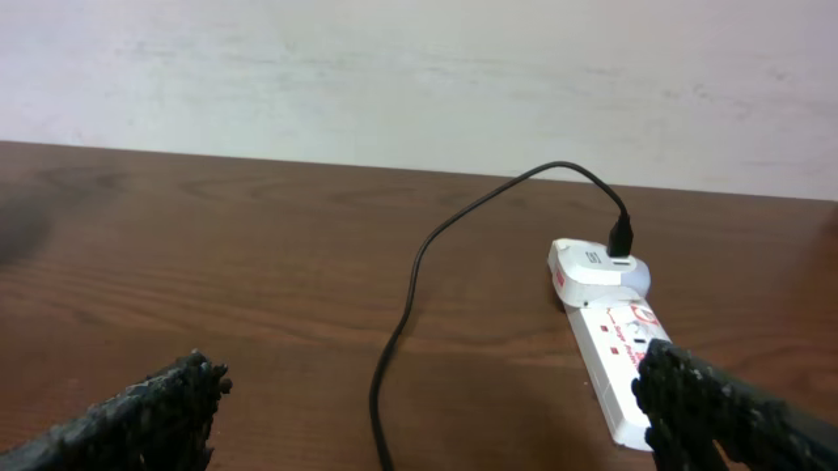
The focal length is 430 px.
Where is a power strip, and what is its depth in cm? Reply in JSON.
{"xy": [600, 283], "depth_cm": 31.9}
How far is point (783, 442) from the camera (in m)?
0.059
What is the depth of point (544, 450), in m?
0.256
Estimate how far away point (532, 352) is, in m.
0.324
